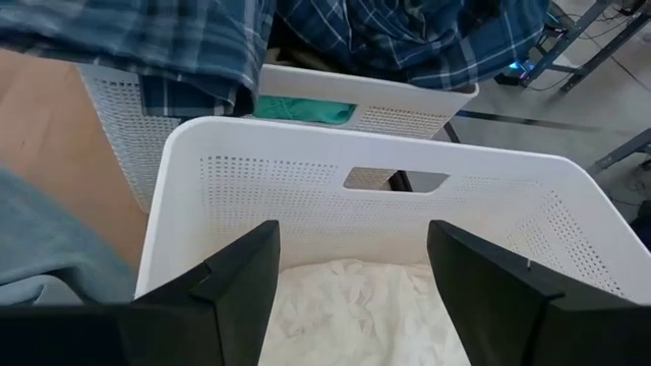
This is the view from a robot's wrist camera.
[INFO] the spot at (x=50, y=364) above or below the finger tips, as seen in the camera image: below
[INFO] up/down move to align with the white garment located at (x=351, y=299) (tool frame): down: 0.150 meters
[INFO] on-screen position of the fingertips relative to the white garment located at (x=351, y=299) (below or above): above
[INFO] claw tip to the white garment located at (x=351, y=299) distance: 0.212 meters
